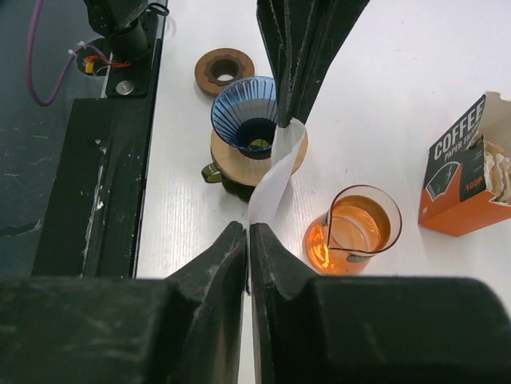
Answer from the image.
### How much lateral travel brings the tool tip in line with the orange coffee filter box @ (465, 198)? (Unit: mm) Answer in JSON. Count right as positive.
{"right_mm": 237}

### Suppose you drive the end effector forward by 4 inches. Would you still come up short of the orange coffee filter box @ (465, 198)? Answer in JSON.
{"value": true}

